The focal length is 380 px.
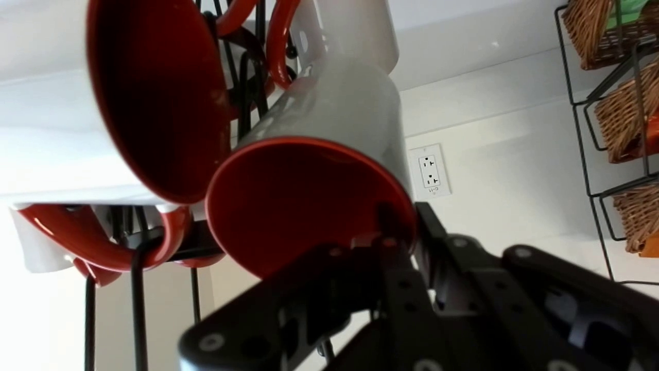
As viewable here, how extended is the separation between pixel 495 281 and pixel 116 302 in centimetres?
70.0

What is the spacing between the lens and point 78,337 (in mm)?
600

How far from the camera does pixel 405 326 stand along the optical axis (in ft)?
0.267

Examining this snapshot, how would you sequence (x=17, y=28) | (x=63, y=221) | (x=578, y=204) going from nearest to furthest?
(x=17, y=28), (x=63, y=221), (x=578, y=204)

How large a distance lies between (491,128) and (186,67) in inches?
28.87

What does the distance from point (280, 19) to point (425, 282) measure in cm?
20.7

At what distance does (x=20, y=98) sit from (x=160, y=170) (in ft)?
0.152

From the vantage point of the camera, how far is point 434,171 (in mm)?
795

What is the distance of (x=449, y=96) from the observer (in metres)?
0.795

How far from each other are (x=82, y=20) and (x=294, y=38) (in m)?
0.186

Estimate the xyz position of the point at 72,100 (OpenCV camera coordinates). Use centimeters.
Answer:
(-7.8, -2.6, 11.3)

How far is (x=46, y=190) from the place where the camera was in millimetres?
135

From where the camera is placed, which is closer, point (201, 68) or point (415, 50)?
point (201, 68)

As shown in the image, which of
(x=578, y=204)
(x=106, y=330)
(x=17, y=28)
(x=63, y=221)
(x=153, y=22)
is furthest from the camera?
(x=578, y=204)

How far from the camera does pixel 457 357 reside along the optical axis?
0.265 ft

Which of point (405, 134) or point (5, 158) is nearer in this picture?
point (5, 158)

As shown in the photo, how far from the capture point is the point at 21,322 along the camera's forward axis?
0.616 meters

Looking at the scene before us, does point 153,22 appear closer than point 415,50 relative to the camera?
Yes

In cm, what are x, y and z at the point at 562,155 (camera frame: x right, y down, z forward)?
(45.3, -6.0, 74.3)

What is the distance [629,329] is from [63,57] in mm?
170

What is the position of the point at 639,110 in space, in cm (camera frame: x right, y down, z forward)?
(40.5, -10.1, 49.9)

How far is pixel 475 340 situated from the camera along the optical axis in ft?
0.287

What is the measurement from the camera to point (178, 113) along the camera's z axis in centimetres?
15.7
